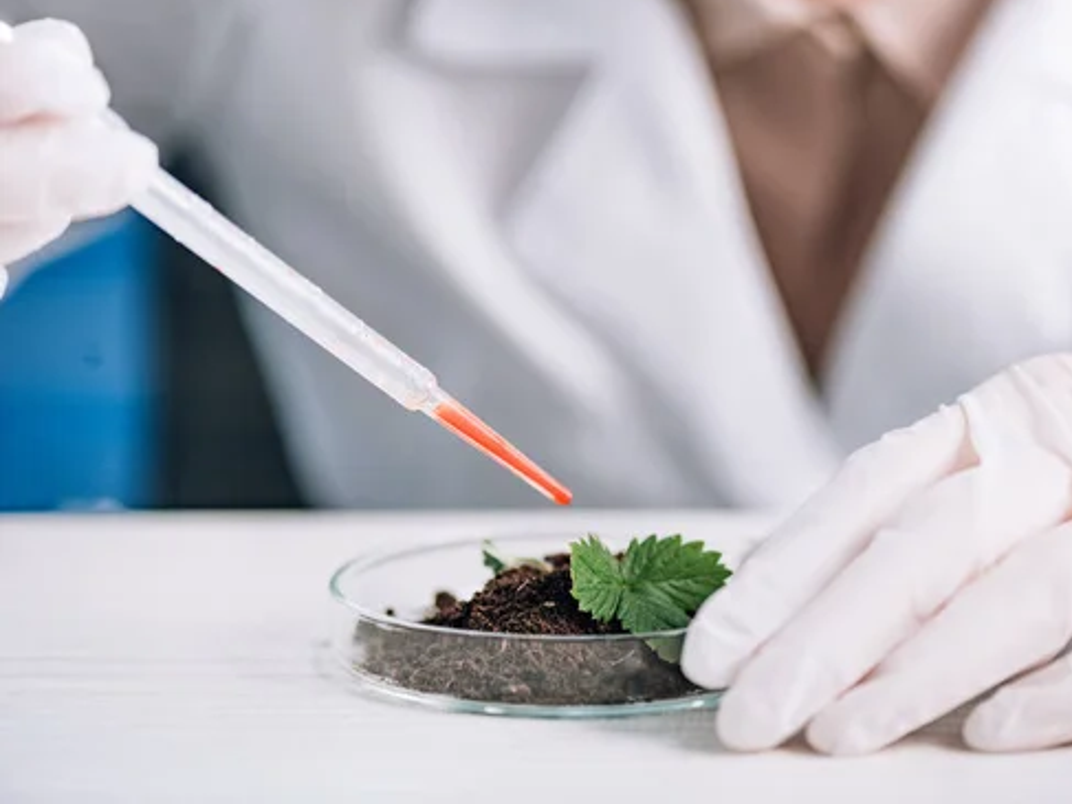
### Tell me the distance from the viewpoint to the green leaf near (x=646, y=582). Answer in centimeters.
50.7 centimeters.

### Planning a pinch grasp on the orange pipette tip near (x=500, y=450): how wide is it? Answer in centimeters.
Somewhere near 0.5 centimeters.

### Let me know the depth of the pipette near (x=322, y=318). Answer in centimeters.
Estimated at 52.1 centimeters.

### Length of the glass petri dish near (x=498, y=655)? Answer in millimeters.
Around 85 millimeters, longest side.

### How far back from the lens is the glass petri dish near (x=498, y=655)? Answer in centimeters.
About 49.1 centimeters from the camera.

